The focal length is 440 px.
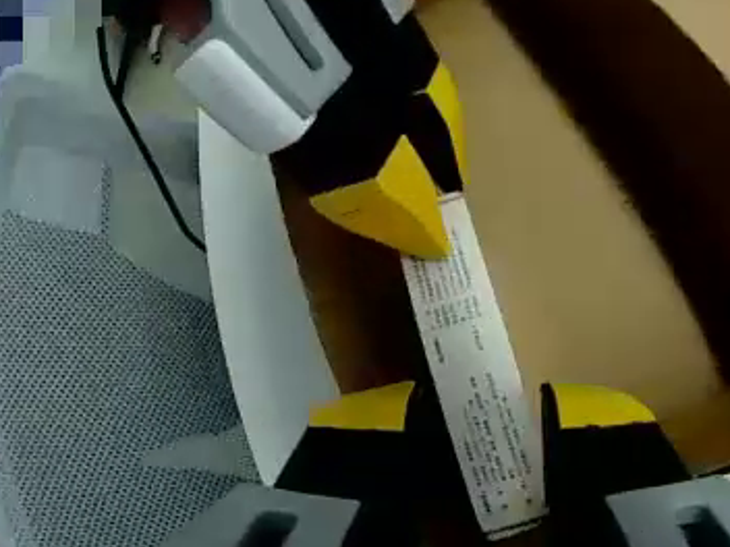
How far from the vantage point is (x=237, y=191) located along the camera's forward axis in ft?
0.919

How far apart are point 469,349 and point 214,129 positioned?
0.852 feet

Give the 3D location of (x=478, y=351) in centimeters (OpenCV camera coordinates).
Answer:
(3.5, 2.5, 13.4)

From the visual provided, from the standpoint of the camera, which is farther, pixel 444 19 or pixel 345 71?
pixel 444 19

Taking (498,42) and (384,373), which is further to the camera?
(498,42)

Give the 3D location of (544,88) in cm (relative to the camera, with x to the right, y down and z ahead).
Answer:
(9.5, -10.1, 20.7)

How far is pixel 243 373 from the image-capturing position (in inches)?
9.83

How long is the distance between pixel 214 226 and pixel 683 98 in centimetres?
27.4

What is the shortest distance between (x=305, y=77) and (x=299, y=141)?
1.7cm

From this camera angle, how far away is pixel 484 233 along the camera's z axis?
0.673ft

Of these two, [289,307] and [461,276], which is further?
[289,307]

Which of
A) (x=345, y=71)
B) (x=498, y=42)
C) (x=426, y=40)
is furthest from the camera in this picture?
(x=498, y=42)

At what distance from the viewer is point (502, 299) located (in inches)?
7.69

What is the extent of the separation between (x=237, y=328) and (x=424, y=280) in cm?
15.3

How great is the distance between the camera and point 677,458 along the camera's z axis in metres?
0.063

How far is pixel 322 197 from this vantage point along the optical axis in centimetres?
11.3

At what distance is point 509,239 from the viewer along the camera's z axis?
20.0 cm

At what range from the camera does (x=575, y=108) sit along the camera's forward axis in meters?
0.198

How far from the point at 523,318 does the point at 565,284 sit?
0.081 ft

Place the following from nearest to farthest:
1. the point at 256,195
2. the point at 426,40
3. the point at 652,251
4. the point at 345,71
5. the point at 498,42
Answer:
the point at 345,71, the point at 426,40, the point at 652,251, the point at 498,42, the point at 256,195

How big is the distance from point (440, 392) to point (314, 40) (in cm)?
10.7

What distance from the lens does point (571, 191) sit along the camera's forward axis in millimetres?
191

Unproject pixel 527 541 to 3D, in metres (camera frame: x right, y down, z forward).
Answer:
(0.044, 0.088, 0.113)
